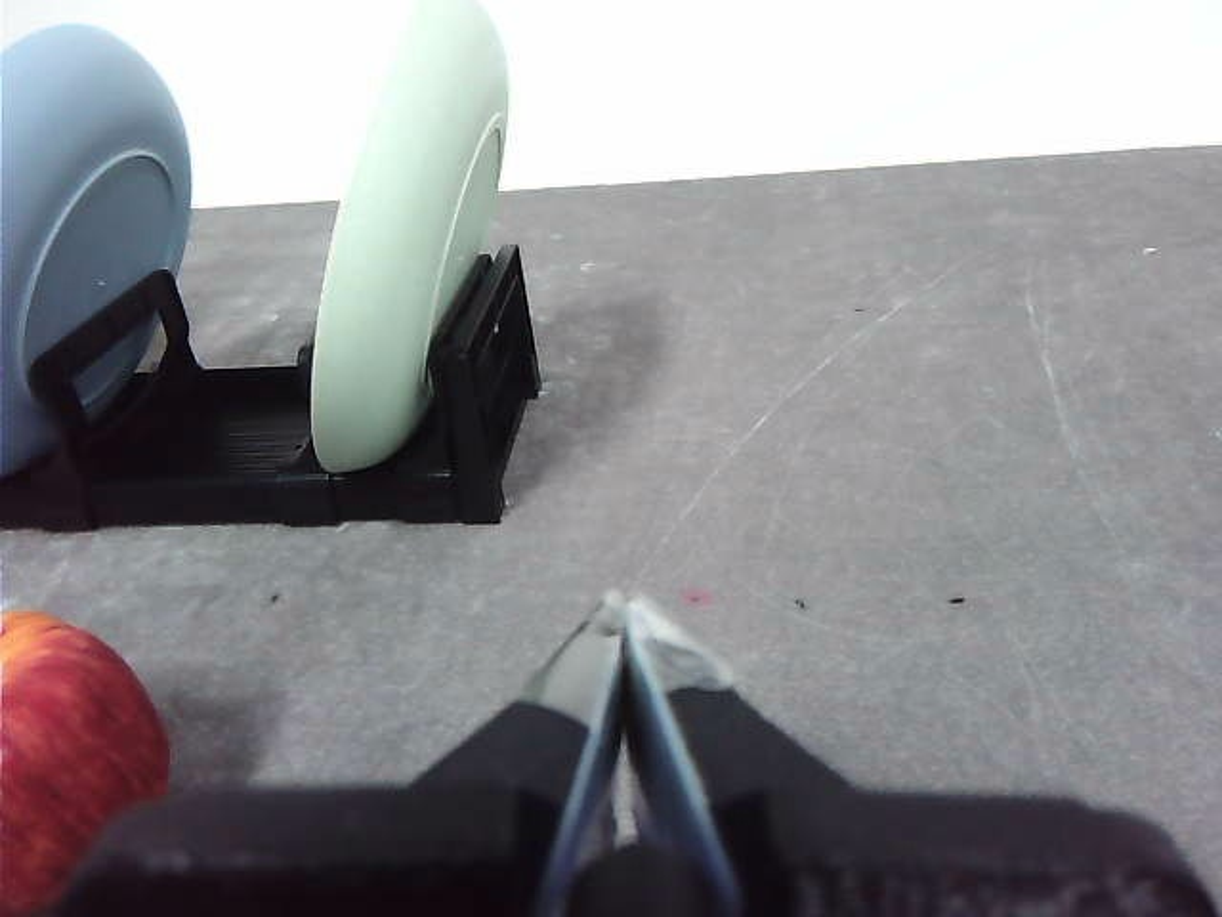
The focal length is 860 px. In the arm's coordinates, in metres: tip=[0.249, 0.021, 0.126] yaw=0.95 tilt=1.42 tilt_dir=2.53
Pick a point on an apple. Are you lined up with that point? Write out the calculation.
Apple: at (83, 736)
Going straight down, the gripper lands: below the image
Offset right in the image ≈ -0.137 m
Offset up in the image ≈ 0.046 m
Image right, in the arm's axes = (cos(yaw), sin(yaw)) = (cos(0.95), sin(0.95)) = (0.582, 0.813)
Image up, in the arm's axes = (-sin(yaw), cos(yaw)) = (-0.813, 0.582)
Move = offset right × image right + offset up × image up = -0.137 × (0.582, 0.813) + 0.046 × (-0.813, 0.582) = (-0.117, -0.085) m
Goal = tip + move = (0.249, 0.021) + (-0.117, -0.085) = (0.132, -0.064) m
Distance to move = √((-0.117)² + (-0.085)²) = 0.145 m
Lined up (within 0.02 m)? 0.145 ≥ 0.02, so no
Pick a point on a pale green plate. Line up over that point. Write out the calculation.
Pale green plate: at (413, 218)
Going straight down, the gripper lands: below the image
Offset right in the image ≈ -0.069 m
Offset up in the image ≈ 0.173 m
Image right, in the arm's axes = (cos(yaw), sin(yaw)) = (cos(0.95), sin(0.95)) = (0.582, 0.813)
Image up, in the arm's axes = (-sin(yaw), cos(yaw)) = (-0.813, 0.582)
Move = offset right × image right + offset up × image up = -0.069 × (0.582, 0.813) + 0.173 × (-0.813, 0.582) = (-0.181, 0.045) m
Goal = tip + move = (0.249, 0.021) + (-0.181, 0.045) = (0.068, 0.066) m
Distance to move = √((-0.181)² + 0.045²) = 0.187 m
Lined up before moving (within 0.02 m)? 0.187 ≥ 0.02, so no
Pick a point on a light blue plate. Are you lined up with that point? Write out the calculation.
Light blue plate: at (96, 191)
Going straight down, the gripper lands: below the image
Offset right in the image ≈ -0.209 m
Offset up in the image ≈ 0.242 m
Image right, in the arm's axes = (cos(yaw), sin(yaw)) = (cos(0.95), sin(0.95)) = (0.582, 0.813)
Image up, in the arm's axes = (-sin(yaw), cos(yaw)) = (-0.813, 0.582)
Move = offset right × image right + offset up × image up = -0.209 × (0.582, 0.813) + 0.242 × (-0.813, 0.582) = (-0.318, -0.029) m
Goal = tip + move = (0.249, 0.021) + (-0.318, -0.029) = (-0.069, -0.008) m
Distance to move = √((-0.318)² + (-0.029)²) = 0.319 m
Lined up (within 0.02 m)? 0.319 ≥ 0.02, so no
